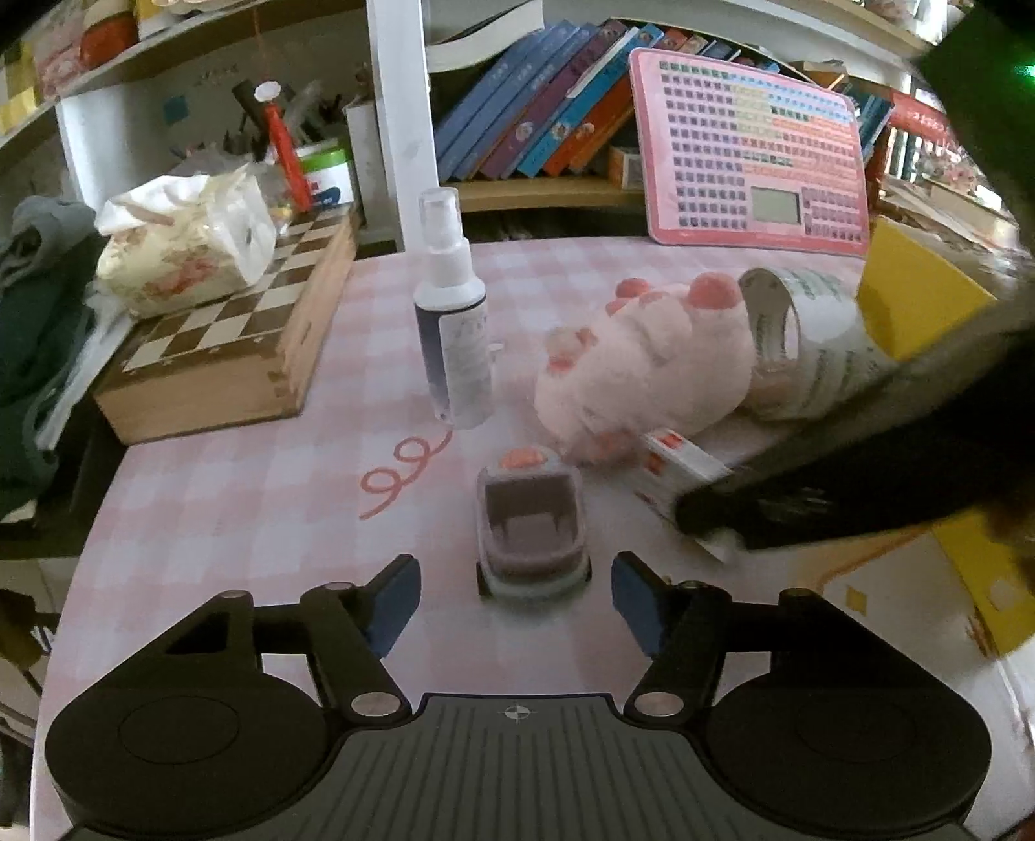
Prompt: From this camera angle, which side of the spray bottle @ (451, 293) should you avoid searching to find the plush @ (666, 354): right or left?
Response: left

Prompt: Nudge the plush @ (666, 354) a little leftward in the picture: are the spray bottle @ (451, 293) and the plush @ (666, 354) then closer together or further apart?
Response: closer together

